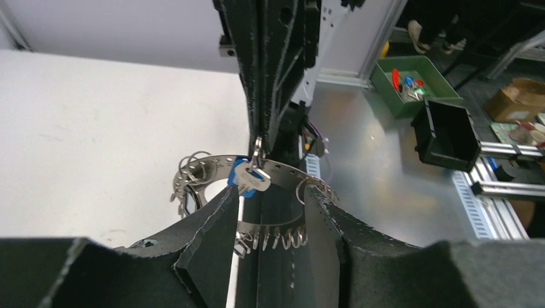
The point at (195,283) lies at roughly sixty-eight millimetres from the camera.
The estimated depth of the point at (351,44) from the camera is seven hundred ninety-one millimetres.
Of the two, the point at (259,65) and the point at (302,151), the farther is the point at (302,151).
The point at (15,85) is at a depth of six hundred seventy-three millimetres.
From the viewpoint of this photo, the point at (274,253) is five hundred sixteen millimetres away.
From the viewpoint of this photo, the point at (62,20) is seven hundred thirty-five millimetres away.
